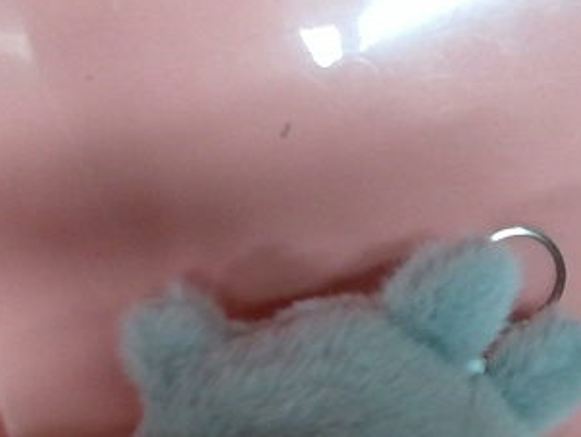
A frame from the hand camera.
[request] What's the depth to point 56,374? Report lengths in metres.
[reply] Around 0.193 metres
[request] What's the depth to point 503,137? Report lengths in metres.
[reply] Around 0.173 metres
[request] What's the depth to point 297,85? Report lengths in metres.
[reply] Around 0.174 metres
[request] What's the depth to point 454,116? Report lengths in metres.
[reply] Around 0.172 metres
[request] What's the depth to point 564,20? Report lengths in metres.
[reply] Around 0.166 metres
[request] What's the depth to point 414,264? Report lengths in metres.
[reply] Around 0.148 metres
